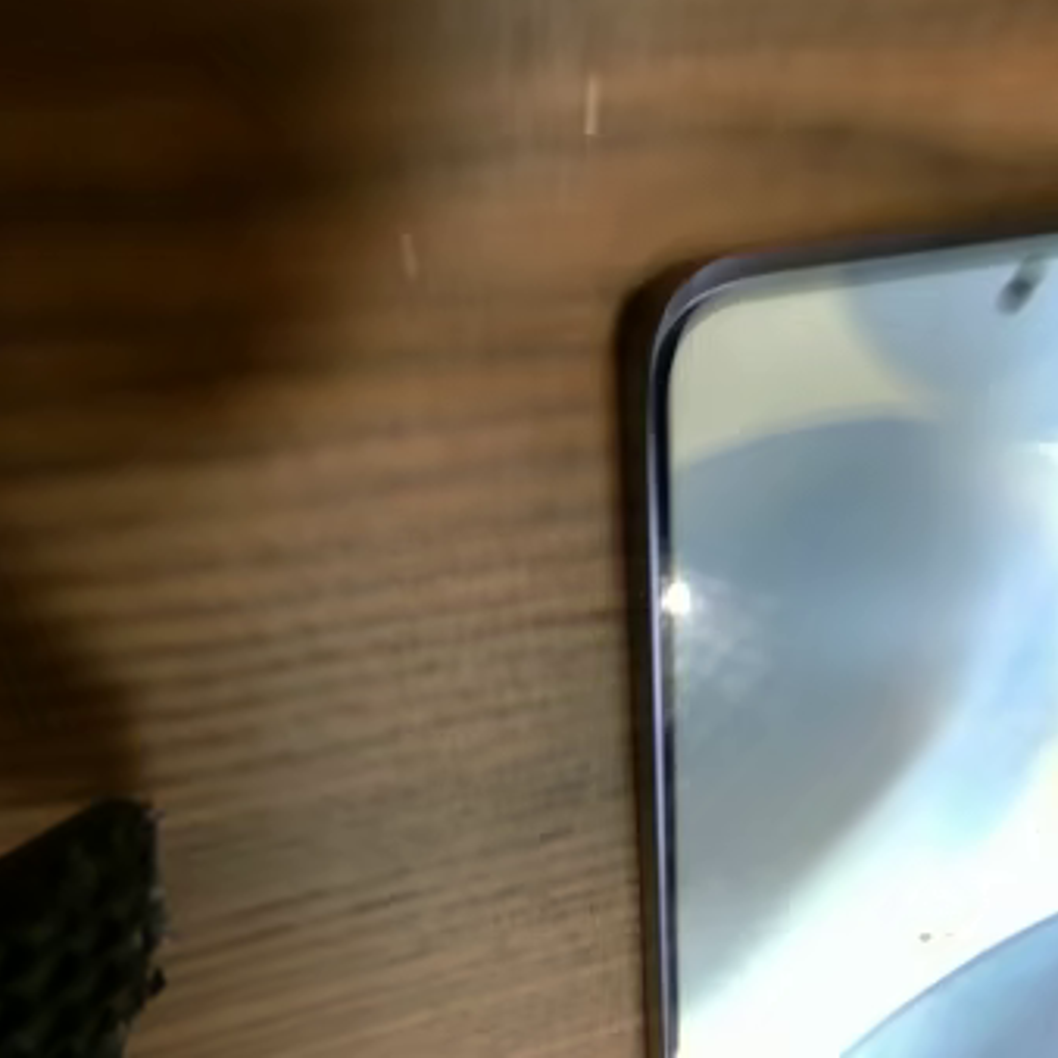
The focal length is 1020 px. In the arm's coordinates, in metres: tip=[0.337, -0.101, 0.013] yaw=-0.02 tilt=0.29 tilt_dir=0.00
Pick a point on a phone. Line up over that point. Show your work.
Phone: pixel (947, 422)
Going straight down, the gripper lands at: (529, 715)
Gap right in the image ≈ 0.044 m
Gap up in the image ≈ 0.032 m
Image right, in the arm's axes = (cos(yaw), sin(yaw)) = (cos(-0.02), sin(-0.02)) = (1.000, -0.020)
Image up, in the arm's axes = (-sin(yaw), cos(yaw)) = (0.020, 1.000)
Move = gap right * image right + gap up * image up = 0.044 * (1.000, -0.020) + 0.032 * (0.020, 1.000) = (0.045, 0.031) m
New position = tip + move = (0.337, -0.101) + (0.045, 0.031) = (0.382, -0.070) m
Distance to move = sqrt(0.045^2 + 0.031^2) = 0.055 m
Lined up before the move (within 0.02 m)? 0.055 >= 0.02, so no
